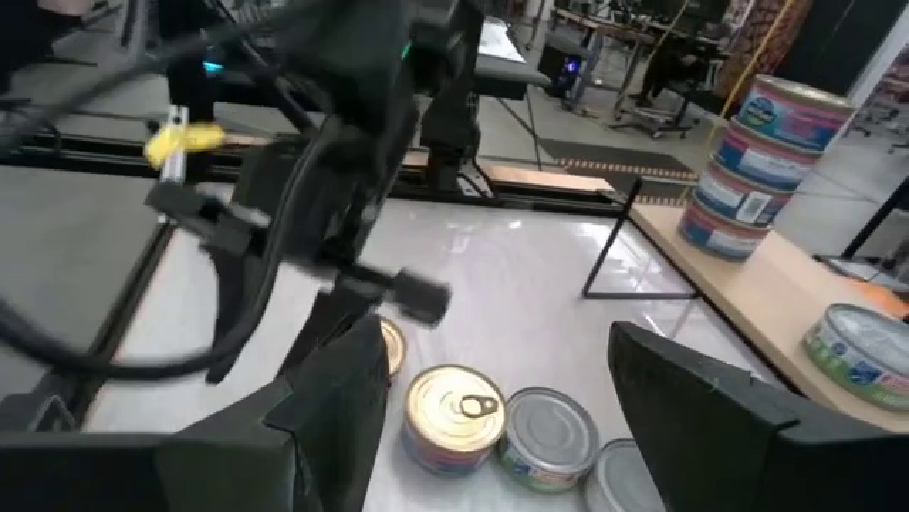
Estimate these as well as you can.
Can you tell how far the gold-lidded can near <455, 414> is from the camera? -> 37.4 centimeters.
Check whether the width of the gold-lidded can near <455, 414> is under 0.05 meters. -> no
